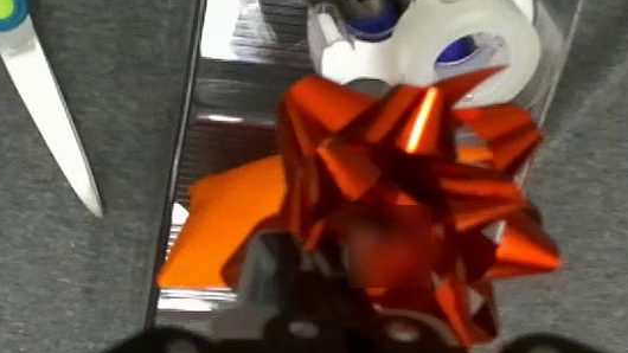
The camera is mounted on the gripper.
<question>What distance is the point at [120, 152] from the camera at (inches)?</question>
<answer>Roughly 13 in.</answer>
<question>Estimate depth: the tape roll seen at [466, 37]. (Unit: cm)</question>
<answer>That's 31 cm.</answer>
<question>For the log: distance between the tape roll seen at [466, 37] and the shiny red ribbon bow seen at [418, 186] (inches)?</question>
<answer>I get 6 in.</answer>
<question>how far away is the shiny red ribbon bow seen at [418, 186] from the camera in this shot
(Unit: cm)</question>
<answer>17 cm or so.</answer>
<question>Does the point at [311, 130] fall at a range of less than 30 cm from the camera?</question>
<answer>yes</answer>
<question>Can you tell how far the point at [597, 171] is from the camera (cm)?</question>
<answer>I'd say 41 cm.</answer>
